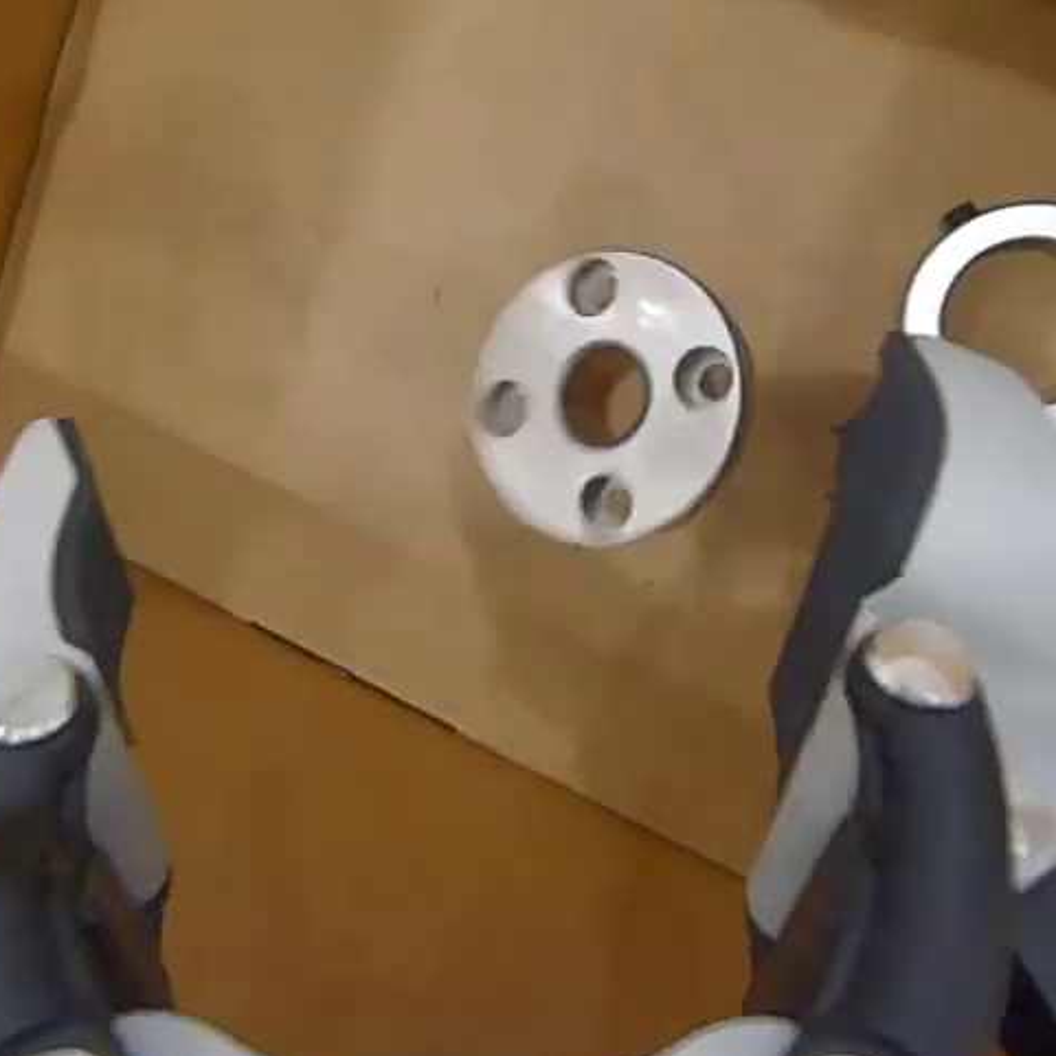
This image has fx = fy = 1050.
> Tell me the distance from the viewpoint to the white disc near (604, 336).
0.24 m.
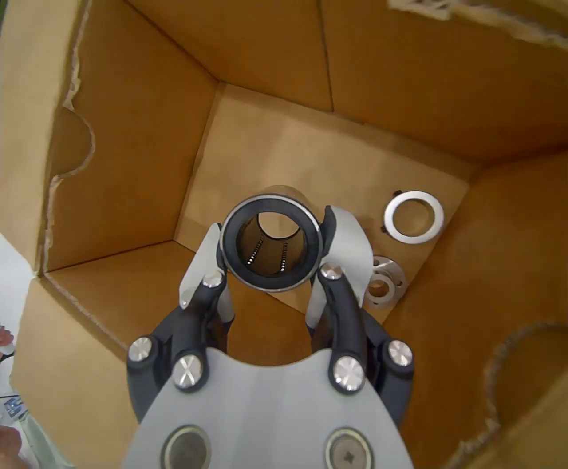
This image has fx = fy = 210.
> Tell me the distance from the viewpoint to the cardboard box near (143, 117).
0.19 m.
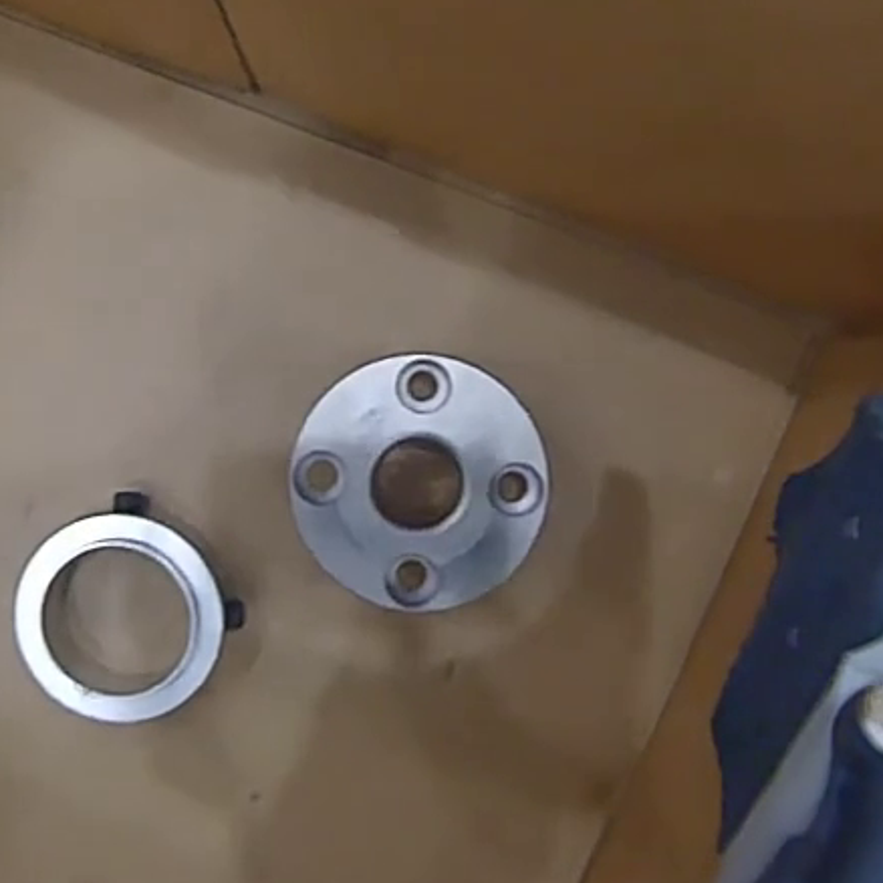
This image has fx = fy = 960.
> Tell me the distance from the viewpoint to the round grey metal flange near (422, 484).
0.21 m.
